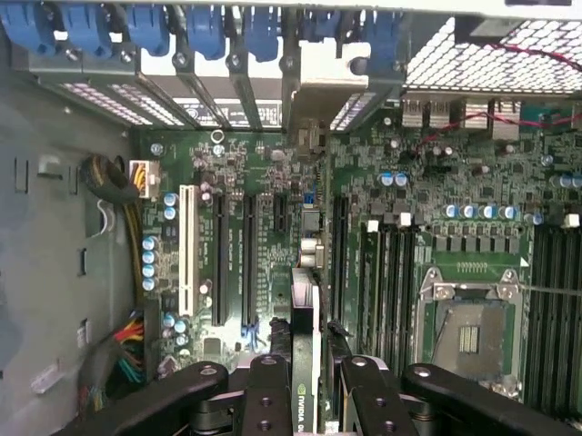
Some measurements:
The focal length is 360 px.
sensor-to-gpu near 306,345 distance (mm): 133
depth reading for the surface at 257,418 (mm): 76
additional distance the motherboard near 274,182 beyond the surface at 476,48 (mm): 95
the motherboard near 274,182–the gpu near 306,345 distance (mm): 136
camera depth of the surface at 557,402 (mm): 256
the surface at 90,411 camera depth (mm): 181
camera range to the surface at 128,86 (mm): 152
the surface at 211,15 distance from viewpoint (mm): 118
